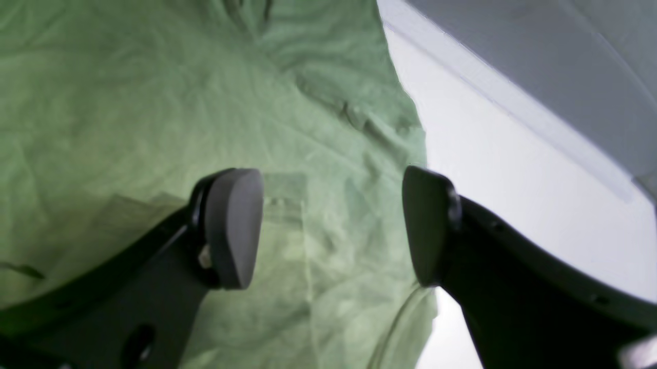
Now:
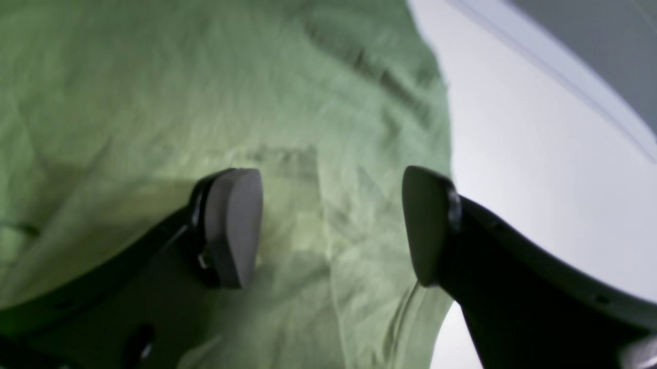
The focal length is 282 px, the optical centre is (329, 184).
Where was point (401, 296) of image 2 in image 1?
[378, 337]
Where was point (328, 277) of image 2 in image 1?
[309, 319]
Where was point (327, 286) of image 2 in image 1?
[308, 328]
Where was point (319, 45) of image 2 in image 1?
[308, 97]
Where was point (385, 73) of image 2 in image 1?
[367, 121]
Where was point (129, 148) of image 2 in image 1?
[127, 194]
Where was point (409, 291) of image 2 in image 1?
[386, 331]
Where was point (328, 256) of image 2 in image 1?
[309, 298]
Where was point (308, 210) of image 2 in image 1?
[292, 252]
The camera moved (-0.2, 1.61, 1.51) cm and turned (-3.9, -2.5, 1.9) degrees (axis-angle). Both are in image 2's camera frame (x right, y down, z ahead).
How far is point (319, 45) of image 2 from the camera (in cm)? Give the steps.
Same point in image 1: (308, 97)
Lens distortion: small
Corrected for the turn = (308, 97) rotated by (3.9, 2.5, -1.9) degrees = (317, 76)
Parallax in y = 76 - 45 = 31 px
Pixels from centre = 76 - 184 = -108 px
Depth = (focal length · move down - pixels from centre · move ahead) / parallax = (282 · 1.61 - (-108) · 1.51) / 31 = (454.02 - (-163.08)) / 31 = 617.1 / 31 = 19.9 cm
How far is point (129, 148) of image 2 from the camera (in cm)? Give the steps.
Same point in image 1: (127, 194)
Lens distortion: small
Corrected for the turn = (127, 194) rotated by (3.9, 2.5, -1.9) degrees = (145, 181)
Parallax in y = 181 - 148 = 33 px
Pixels from centre = 181 - 184 = -3 px
Depth = (focal length · move down - pixels from centre · move ahead) / parallax = (282 · 1.61 - (-3) · 1.51) / 33 = (454.02 - (-4.53)) / 33 = 458.55 / 33 = 13.9 cm
